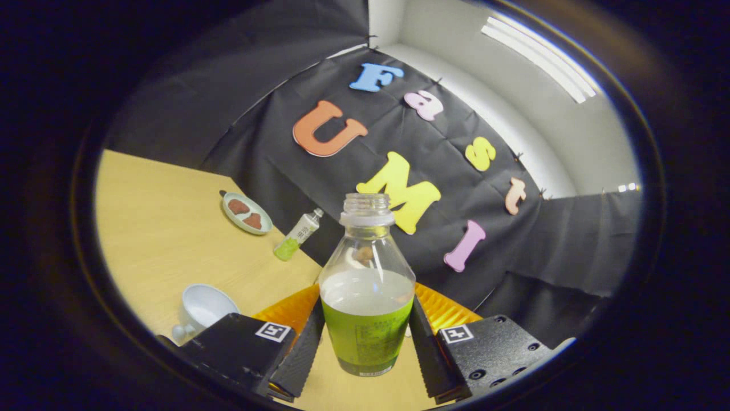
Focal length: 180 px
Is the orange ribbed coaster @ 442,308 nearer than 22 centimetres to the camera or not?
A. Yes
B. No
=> A
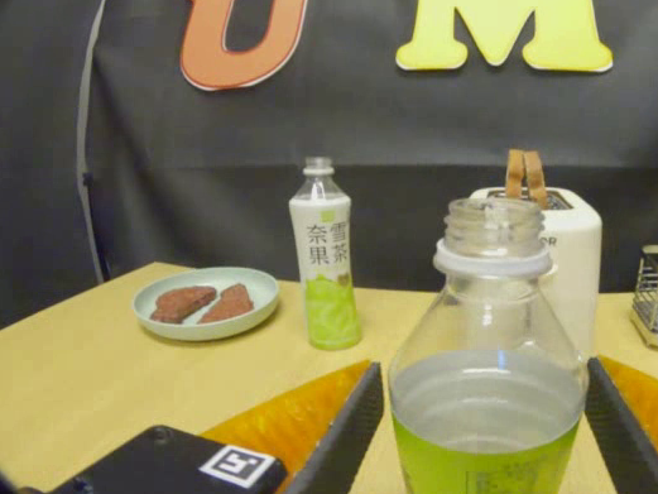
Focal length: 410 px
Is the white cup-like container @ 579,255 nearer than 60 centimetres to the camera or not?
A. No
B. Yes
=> B
